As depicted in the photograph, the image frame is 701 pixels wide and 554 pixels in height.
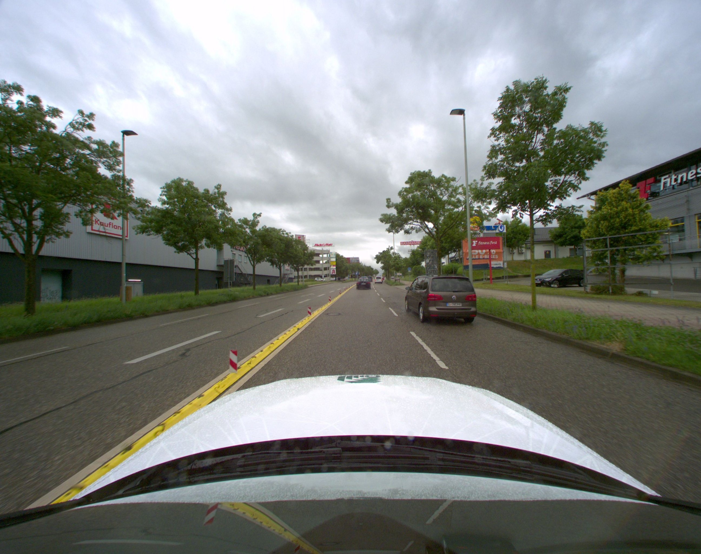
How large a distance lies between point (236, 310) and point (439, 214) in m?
14.3

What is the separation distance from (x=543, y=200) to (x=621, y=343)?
213 inches

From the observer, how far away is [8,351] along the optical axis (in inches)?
271

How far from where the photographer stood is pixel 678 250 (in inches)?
855

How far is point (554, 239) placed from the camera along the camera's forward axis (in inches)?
1837

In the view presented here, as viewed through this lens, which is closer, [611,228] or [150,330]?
[150,330]

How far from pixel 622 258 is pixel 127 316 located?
24533 millimetres

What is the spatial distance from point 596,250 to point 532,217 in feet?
30.1

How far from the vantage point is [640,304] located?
10.3 meters

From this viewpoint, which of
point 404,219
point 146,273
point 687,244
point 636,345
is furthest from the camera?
point 146,273

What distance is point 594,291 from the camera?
14034 mm

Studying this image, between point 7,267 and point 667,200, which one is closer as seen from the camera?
point 7,267

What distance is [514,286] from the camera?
21.8m

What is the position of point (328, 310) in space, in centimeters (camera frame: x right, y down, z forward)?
(-124, 161, 1230)

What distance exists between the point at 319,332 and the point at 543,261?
4677cm

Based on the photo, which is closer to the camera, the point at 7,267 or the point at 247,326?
the point at 247,326

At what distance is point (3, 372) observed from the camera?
16.5ft

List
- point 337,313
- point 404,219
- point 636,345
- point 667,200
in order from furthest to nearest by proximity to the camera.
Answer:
point 667,200 > point 404,219 > point 337,313 > point 636,345

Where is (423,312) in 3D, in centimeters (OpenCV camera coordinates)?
(220, 118, 846)

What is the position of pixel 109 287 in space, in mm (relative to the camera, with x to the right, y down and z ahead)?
(-24557, 1144, 26203)

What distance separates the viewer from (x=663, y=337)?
4.93 meters

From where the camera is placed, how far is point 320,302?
55.2ft

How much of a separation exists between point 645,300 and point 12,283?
37663 millimetres
